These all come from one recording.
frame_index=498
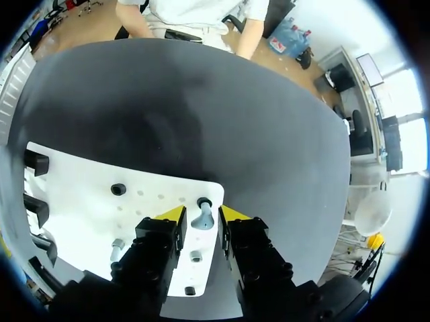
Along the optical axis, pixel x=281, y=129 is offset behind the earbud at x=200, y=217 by seven centimetres.
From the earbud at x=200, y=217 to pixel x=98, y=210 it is ten centimetres.
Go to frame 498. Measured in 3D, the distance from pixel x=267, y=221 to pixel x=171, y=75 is twenty-one centimetres.
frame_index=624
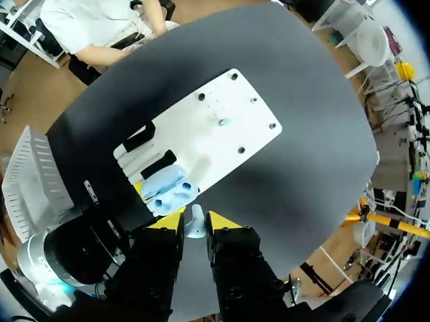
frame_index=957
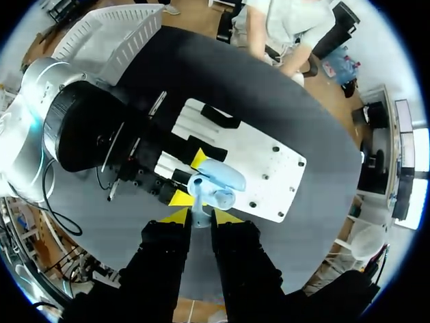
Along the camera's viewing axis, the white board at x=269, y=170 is twenty-eight centimetres out.
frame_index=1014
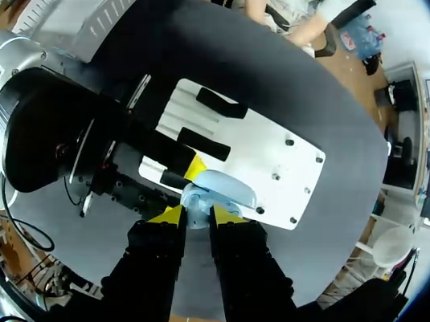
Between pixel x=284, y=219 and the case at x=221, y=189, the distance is twenty-three centimetres.
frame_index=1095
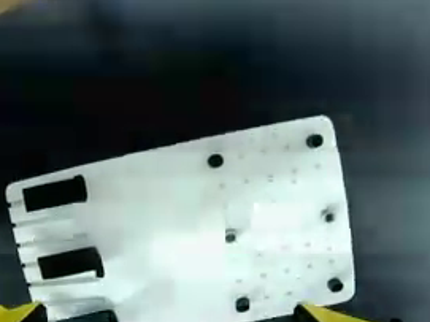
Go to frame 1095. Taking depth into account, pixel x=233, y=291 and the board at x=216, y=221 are six centimetres apart.
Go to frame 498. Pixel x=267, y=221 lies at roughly fifteen centimetres from the camera.
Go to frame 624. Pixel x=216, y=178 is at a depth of twenty-eight centimetres.
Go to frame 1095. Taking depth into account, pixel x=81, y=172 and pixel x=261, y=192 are fifteen centimetres apart.
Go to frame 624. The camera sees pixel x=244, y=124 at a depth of twenty-nine centimetres.
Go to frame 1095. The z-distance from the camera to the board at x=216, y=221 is twenty-six centimetres.
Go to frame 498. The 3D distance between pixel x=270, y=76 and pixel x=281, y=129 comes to nine centimetres.
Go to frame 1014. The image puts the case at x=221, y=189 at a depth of eleven centimetres.
